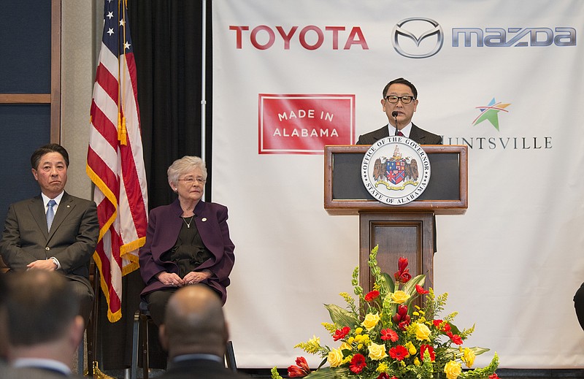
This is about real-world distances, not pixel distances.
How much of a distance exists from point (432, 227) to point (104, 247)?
3441 mm

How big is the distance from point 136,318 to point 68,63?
7.70 ft

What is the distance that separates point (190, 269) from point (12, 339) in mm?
6054

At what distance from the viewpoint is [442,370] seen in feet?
18.8

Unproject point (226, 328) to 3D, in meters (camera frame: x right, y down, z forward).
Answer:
(-0.14, 0.31, 3.40)

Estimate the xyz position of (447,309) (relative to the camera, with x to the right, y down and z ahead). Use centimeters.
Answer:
(103, 80, 1024)

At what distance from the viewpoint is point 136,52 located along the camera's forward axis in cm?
1044

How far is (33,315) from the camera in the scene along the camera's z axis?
2930mm

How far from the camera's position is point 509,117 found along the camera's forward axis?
1030cm

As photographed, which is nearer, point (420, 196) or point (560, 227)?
point (420, 196)

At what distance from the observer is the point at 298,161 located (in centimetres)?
1030

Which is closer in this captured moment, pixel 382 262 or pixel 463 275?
pixel 382 262

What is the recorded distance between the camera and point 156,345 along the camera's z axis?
33.8ft

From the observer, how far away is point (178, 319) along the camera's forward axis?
326 cm

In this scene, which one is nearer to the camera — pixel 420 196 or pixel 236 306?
pixel 420 196

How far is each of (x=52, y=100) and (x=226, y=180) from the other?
4.22ft

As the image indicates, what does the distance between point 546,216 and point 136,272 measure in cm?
276

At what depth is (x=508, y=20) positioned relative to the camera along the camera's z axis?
10375mm

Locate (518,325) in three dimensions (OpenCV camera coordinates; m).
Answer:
(1.51, 0.90, 10.23)

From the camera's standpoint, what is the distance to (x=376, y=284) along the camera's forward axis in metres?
5.98

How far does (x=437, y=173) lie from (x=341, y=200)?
438mm
